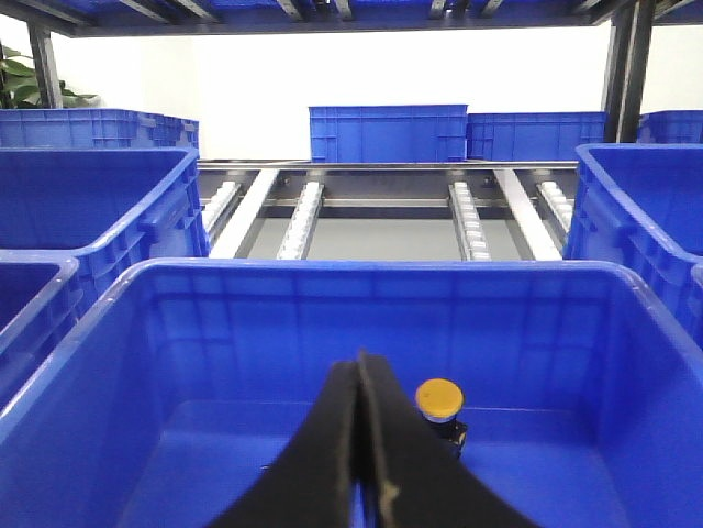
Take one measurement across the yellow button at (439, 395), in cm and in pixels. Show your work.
Physical size ≈ 3.4 cm
Edge pixels: (439, 378), (439, 418)
Apparent size = 418 - 378 = 40 px
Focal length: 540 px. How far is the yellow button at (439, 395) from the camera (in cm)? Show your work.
Distance from the camera = focal length × physical size / apparent size = 540 × 3.4 / 40 = 45.9 cm
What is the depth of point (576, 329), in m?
0.479
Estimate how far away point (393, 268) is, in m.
0.463
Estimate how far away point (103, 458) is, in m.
0.410
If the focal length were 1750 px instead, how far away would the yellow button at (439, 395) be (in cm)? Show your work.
Distance from the camera = focal length × physical size / apparent size = 1750 × 3.4 / 40 = 148.8 cm
